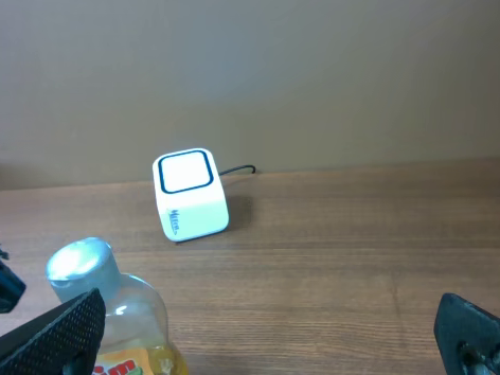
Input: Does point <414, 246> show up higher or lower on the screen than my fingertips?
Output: In the picture, point <414, 246> appears higher than the fingertips.
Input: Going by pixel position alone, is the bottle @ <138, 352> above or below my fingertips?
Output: The bottle @ <138, 352> appears below the fingertips in the picture.
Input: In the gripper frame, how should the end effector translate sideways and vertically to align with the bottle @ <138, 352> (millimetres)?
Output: Go 60 millimetres left and 63 millimetres down.
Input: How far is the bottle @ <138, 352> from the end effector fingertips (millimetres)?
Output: The gap is 95 millimetres.
